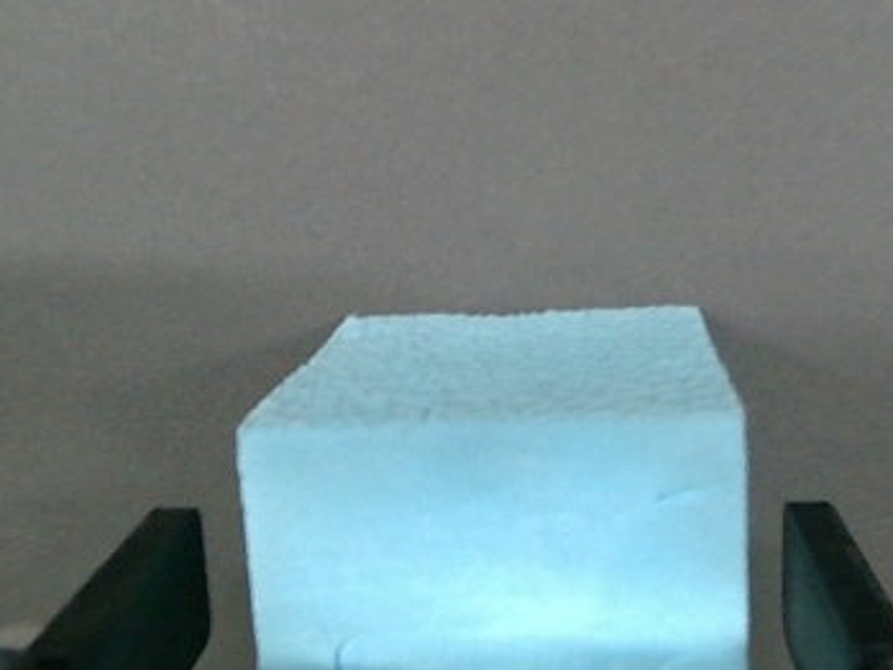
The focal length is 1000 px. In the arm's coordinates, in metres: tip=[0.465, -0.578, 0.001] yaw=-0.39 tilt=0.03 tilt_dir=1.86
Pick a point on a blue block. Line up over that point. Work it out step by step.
Blue block: pixel (489, 530)
Going straight down, the gripper lands at: (498, 569)
Error right in the picture ≈ 0.004 m
Error up in the picture ≈ 0.028 m
Picture right, in the arm's axes = (cos(yaw), sin(yaw)) = (cos(-0.39), sin(-0.39)) = (0.925, -0.380)
Picture up, in the arm's axes = (-sin(yaw), cos(yaw)) = (0.380, 0.925)
Move = error right * picture right + error up * picture up = 0.004 * (0.925, -0.380) + 0.028 * (0.380, 0.925) = (0.014, 0.024) m
Target = tip + move = (0.465, -0.578) + (0.014, 0.024) = (0.479, -0.554) m
Length of the move = sqrt(0.014^2 + 0.024^2) = 0.028 m
Already lined up (within 0.02 m)? 0.028 >= 0.02, so no
